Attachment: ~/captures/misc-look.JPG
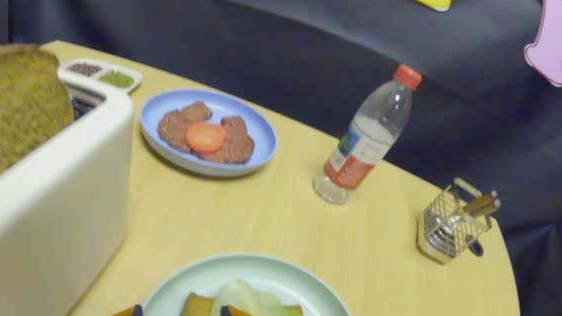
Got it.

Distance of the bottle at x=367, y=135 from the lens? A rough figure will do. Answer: 39 cm
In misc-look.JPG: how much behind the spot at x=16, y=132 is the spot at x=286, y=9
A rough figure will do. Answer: 49 cm
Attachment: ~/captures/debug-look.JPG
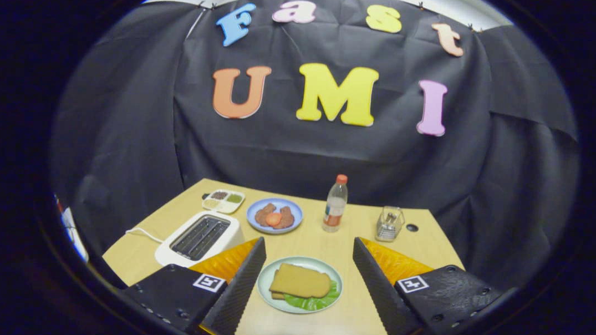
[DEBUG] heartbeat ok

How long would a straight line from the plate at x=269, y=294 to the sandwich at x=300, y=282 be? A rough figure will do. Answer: 8 cm
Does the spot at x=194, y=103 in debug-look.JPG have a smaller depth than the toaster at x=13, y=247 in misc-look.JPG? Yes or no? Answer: no
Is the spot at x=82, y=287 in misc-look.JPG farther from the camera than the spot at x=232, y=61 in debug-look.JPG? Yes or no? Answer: no
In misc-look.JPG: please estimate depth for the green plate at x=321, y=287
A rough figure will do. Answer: 28 cm
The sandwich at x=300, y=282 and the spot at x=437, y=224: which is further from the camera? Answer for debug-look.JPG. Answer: the spot at x=437, y=224
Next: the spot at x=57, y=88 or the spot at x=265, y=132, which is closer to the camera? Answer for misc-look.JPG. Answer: the spot at x=57, y=88
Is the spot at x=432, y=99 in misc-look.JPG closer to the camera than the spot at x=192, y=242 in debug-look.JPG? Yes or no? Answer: no
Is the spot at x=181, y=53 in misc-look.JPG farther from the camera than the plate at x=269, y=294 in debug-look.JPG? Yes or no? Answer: yes
